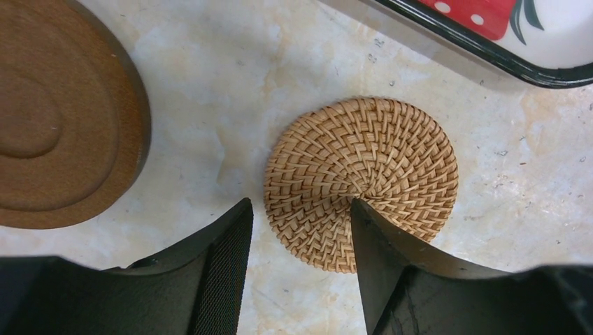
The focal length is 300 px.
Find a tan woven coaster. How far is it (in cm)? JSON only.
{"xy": [365, 149], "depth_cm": 14.4}
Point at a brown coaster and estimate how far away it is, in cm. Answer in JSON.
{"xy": [75, 114], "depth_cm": 12.6}
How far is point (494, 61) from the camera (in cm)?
12.2
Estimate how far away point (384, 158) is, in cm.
14.6
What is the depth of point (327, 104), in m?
0.14
